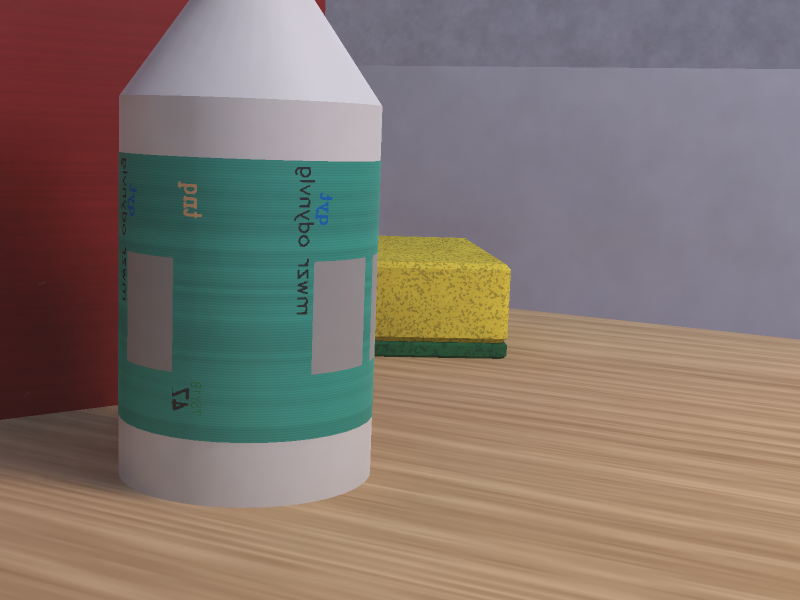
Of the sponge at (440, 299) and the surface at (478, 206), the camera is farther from the surface at (478, 206).
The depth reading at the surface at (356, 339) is 27.1 centimeters.
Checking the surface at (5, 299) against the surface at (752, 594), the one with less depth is the surface at (752, 594).
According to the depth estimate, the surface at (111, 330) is 34.7 centimeters from the camera.
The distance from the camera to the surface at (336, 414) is 26.8 centimeters.
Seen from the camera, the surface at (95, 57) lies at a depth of 33.2 centimeters.
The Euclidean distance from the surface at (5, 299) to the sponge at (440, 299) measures 17.0 centimeters.
